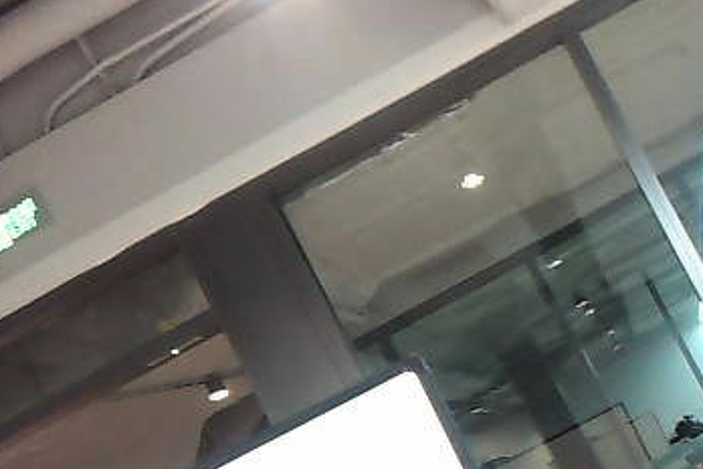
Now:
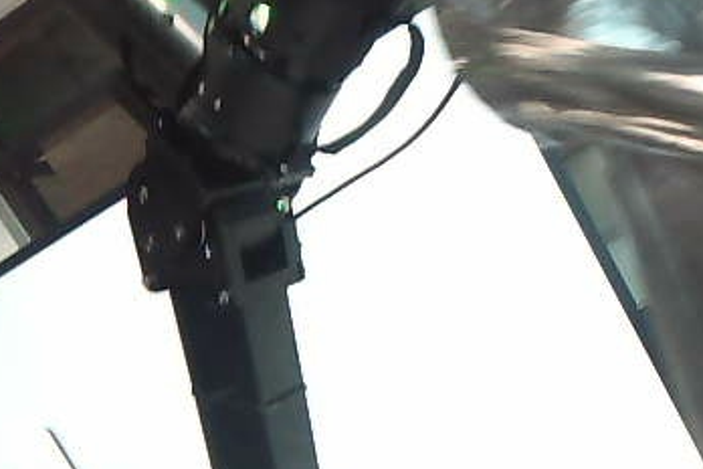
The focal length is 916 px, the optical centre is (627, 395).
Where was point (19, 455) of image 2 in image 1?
out of view
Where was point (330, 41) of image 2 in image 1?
moved
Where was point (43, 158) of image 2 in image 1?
out of view
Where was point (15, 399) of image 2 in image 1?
out of view
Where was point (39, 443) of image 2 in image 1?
out of view
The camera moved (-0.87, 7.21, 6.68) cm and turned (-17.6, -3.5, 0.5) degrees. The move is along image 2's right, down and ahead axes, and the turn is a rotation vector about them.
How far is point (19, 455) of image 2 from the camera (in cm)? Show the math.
Same point in image 1: out of view, so can't triangulate
Depth by eye ≈ 121.0 cm
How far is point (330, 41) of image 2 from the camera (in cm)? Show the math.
Same point in image 1: it moved, so can't triangulate
Depth by eye ≈ 36.4 cm
